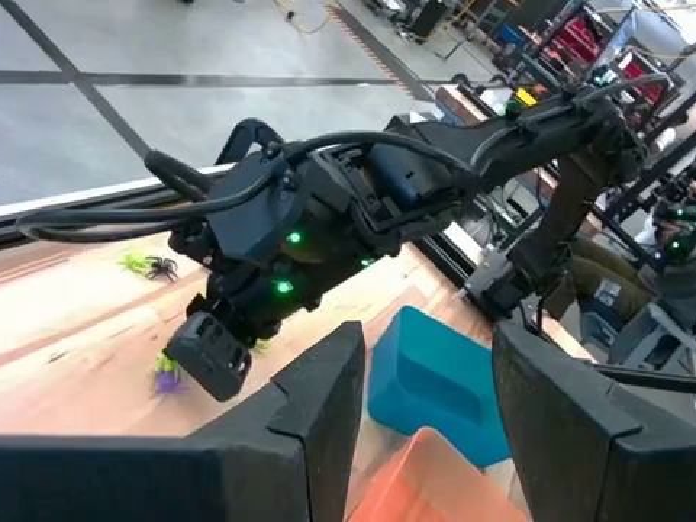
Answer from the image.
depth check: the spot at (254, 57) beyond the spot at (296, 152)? yes
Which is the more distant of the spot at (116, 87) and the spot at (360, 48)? the spot at (360, 48)
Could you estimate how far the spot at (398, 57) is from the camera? ~501 centimetres
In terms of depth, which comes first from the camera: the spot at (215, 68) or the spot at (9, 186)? the spot at (9, 186)
